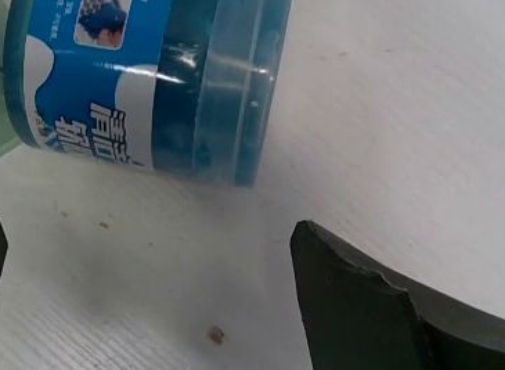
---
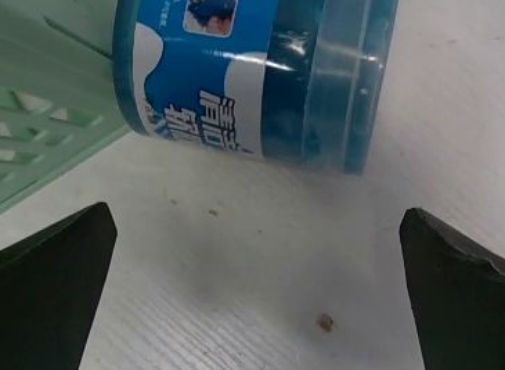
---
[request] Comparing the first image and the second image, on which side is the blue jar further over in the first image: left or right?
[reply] left
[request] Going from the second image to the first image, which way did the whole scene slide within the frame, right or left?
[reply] left
